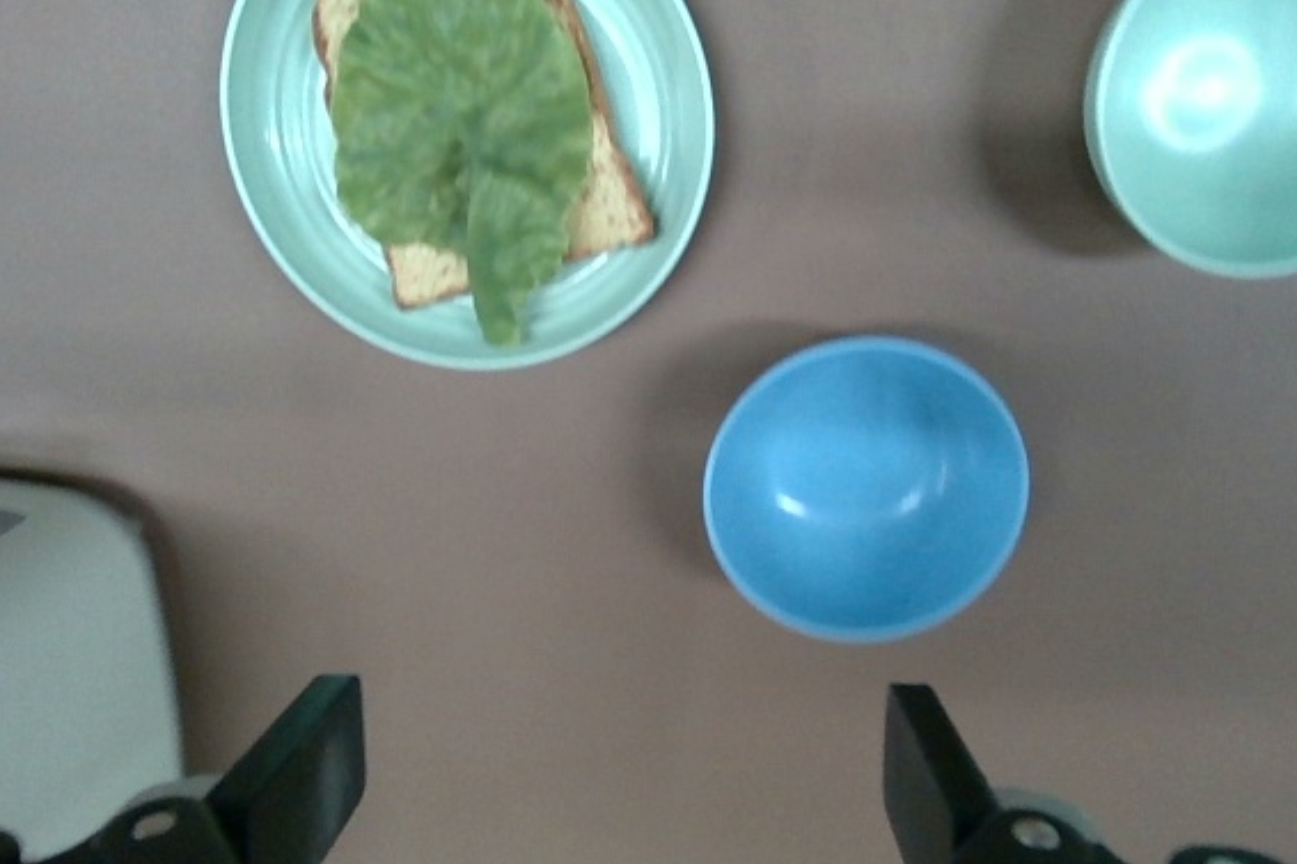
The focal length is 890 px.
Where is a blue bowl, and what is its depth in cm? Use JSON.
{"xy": [865, 475], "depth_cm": 41.1}
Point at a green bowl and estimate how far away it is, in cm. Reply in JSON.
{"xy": [1247, 85], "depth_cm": 35.9}
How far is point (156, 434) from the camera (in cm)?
42.5
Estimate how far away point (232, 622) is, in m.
0.46
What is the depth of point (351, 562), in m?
0.45
